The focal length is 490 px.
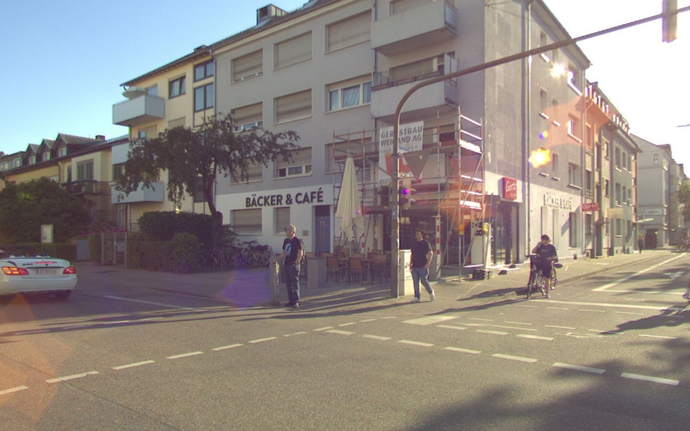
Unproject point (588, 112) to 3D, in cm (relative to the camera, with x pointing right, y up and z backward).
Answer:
(1596, 659, -3414)

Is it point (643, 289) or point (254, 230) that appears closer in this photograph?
point (643, 289)

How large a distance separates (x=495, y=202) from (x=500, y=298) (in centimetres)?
526

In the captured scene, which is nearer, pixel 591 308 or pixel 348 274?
pixel 591 308

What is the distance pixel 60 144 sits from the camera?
42.7 meters

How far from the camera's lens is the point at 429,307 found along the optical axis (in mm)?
11350

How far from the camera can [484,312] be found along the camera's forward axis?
10.2 m

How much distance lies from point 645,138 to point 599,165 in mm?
48905

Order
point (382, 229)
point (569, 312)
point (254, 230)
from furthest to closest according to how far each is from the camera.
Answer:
point (254, 230)
point (382, 229)
point (569, 312)

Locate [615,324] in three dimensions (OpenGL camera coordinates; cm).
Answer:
(470, -186, -899)

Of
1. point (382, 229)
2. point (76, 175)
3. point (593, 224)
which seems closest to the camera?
point (382, 229)

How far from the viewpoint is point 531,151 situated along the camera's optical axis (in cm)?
2337

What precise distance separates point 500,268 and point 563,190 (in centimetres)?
1058

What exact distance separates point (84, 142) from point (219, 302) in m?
39.6

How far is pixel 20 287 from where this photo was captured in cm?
976

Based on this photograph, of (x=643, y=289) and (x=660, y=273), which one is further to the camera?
(x=660, y=273)

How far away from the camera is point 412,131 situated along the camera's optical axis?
17.8 meters

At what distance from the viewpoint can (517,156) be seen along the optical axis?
21823mm

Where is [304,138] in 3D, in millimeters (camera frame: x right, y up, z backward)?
(-2004, 3656, -24017)

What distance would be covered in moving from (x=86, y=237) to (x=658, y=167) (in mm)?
78625

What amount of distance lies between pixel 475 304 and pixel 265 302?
497 cm

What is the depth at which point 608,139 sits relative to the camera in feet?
132

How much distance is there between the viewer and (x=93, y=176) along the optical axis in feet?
118
